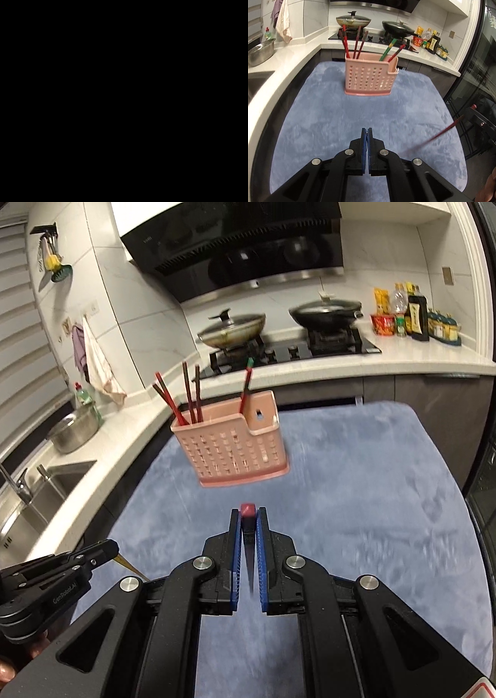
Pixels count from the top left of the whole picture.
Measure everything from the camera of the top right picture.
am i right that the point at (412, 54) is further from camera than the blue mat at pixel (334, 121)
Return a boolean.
true

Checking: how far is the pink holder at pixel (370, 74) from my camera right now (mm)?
350 millimetres

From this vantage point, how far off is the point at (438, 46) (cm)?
102.3 centimetres

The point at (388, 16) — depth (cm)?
94.7 centimetres

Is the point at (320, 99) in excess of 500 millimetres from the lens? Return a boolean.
false

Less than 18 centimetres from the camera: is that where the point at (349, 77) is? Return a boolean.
false

